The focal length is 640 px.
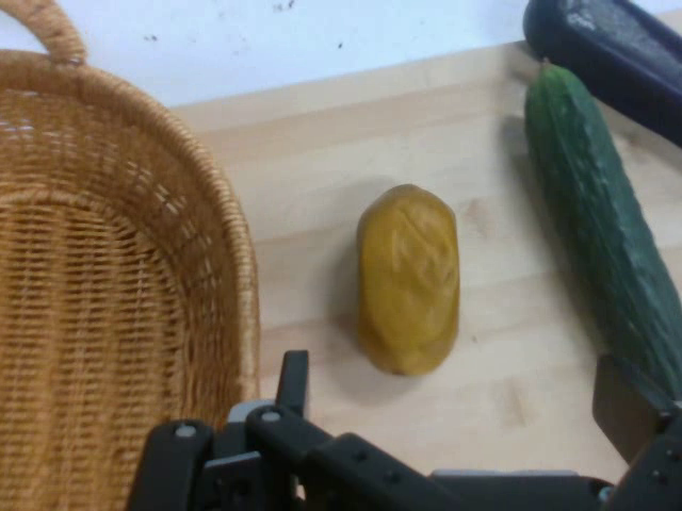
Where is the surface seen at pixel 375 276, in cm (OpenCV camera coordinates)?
(1.5, 1.0, 29.0)

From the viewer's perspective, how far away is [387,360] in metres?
0.292

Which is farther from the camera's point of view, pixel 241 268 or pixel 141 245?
pixel 141 245

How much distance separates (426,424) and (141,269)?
0.547 ft

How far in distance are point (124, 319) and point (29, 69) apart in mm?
129

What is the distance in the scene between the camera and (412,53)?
387mm

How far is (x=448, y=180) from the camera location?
35.9 centimetres

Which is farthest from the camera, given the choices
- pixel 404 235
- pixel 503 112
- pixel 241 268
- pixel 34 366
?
pixel 503 112

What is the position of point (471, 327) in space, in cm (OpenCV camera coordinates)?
(6.7, 3.8, 33.3)

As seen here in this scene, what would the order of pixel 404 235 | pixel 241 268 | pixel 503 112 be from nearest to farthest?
pixel 241 268 < pixel 404 235 < pixel 503 112

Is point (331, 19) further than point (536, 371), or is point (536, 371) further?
point (331, 19)

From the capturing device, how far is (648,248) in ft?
1.009

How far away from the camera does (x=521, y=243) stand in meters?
0.347

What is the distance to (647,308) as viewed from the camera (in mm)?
299

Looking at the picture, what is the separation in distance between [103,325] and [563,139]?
0.250m

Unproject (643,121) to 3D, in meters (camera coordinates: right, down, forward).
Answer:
(0.170, -0.075, 0.368)

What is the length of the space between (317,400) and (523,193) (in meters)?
0.159

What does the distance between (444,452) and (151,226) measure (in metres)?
0.189

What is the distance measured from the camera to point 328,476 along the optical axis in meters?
0.107

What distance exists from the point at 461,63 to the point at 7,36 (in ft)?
0.892

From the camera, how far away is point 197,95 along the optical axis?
1.244 feet

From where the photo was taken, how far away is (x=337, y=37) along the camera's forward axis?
0.391m
